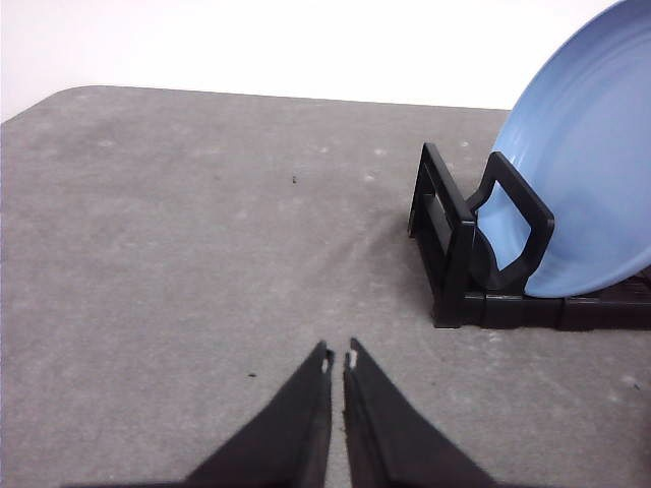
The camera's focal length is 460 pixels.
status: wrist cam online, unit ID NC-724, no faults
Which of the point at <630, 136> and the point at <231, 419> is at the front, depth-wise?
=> the point at <231, 419>
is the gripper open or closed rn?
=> Closed, or very nearly
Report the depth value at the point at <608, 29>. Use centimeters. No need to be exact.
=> 32 centimetres
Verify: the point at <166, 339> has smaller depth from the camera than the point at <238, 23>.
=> yes
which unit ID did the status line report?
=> NC-724
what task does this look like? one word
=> Racking
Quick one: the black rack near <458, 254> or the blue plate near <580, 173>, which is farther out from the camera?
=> the blue plate
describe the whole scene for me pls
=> A grey, slightly speckled tabletop fills most of the view, with a plain white background behind it. On the right, a light blue plate stands in a black rack. Two dark, blurry gripper fingers reach in from the bottom edge.
